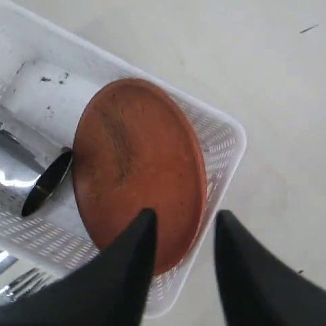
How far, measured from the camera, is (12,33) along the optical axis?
29.2 centimetres

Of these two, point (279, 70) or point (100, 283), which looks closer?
point (100, 283)

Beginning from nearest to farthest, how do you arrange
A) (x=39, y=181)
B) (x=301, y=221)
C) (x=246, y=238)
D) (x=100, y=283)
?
(x=100, y=283) → (x=246, y=238) → (x=39, y=181) → (x=301, y=221)

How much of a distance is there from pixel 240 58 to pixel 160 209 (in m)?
0.197

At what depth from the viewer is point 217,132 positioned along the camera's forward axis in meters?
0.321

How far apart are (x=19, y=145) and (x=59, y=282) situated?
0.203m

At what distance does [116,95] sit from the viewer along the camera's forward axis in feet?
0.757

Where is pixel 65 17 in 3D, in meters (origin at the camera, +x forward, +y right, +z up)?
(0.329, -0.095, 0.142)

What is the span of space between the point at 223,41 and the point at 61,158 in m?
0.196

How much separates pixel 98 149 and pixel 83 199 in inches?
1.86

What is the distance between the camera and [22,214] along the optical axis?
0.860ft

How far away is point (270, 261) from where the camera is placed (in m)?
0.083

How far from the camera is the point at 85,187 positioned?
27.4 centimetres

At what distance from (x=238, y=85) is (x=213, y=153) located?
0.075m

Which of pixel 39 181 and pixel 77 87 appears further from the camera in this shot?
pixel 77 87

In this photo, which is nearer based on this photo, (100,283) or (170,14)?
(100,283)

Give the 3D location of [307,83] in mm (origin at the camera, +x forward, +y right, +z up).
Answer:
(332, 147, 80)

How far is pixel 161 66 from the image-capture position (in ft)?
1.076

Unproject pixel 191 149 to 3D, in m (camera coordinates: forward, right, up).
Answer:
(0.190, 0.017, 0.008)

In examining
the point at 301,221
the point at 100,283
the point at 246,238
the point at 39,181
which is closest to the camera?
the point at 100,283

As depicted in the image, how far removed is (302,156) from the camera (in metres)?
0.325

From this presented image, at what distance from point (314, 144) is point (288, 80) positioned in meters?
0.070

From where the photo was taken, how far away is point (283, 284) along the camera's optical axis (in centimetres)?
7.2
